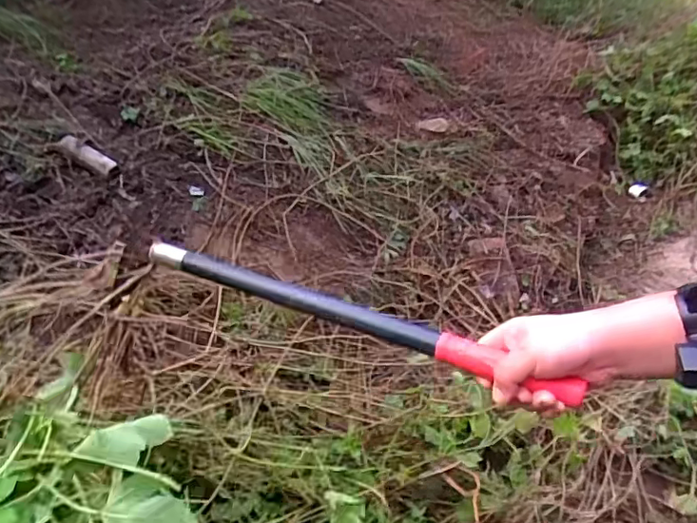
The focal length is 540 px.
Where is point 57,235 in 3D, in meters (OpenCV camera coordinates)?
(-0.666, -0.061, 1.288)

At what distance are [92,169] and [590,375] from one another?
51.06 inches

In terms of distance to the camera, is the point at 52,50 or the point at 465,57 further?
the point at 465,57

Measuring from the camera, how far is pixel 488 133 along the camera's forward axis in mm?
1752

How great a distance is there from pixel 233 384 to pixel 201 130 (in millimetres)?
760

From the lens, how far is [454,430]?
3.291 ft

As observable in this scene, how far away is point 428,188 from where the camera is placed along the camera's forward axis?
1564mm

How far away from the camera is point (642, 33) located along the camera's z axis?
1.963m

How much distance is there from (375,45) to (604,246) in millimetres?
1052

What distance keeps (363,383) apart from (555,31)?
1811 mm

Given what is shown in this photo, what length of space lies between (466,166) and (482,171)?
0.055 m

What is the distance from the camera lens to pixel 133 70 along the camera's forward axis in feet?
5.322

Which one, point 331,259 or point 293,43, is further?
point 293,43

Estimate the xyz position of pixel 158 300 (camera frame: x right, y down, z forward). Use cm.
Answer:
(-39.3, 8.1, 115.6)

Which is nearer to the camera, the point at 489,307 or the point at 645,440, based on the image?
the point at 645,440

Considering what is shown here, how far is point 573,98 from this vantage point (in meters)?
1.915

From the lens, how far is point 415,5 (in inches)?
83.47

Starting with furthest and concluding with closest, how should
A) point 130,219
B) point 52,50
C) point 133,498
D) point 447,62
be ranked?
point 447,62 → point 52,50 → point 130,219 → point 133,498

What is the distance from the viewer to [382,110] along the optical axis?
1739 millimetres

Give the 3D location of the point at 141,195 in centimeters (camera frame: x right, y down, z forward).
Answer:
(-50.6, -16.4, 136.0)

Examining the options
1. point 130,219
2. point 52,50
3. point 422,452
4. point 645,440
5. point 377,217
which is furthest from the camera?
point 52,50

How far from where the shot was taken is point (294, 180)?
1.454 m

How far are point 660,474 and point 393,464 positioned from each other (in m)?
0.649
